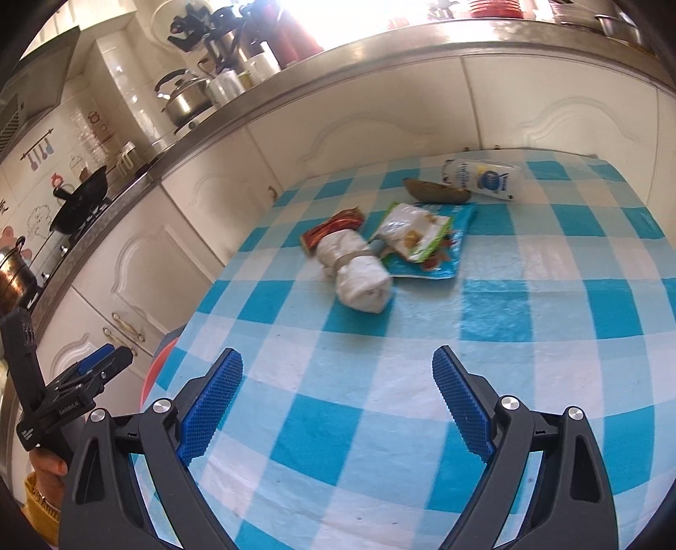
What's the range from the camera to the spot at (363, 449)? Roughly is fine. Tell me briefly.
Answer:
Approximately 14 cm.
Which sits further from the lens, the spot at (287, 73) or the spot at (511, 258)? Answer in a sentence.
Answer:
The more distant is the spot at (287, 73).
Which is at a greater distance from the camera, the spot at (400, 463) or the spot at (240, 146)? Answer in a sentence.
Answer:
I'd go with the spot at (240, 146).
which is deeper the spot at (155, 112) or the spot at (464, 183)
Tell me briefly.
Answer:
Looks like the spot at (155, 112).
